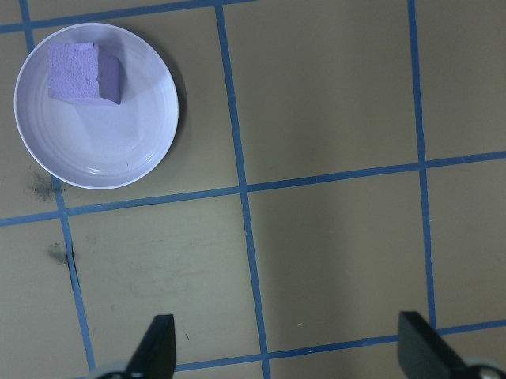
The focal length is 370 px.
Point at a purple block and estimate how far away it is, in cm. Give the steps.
Location: (83, 69)
Edge pixels: (49, 73), (118, 73)
Span in the image = 118 − 49 = 69 px
Physical span ≈ 7.6 cm
Distance from the camera = focal length × physical span / span in the image = 370 × 7.6 / 69 = 40.8 cm
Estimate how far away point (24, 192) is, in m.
0.477
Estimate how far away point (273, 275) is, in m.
0.498
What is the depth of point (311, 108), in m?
0.473
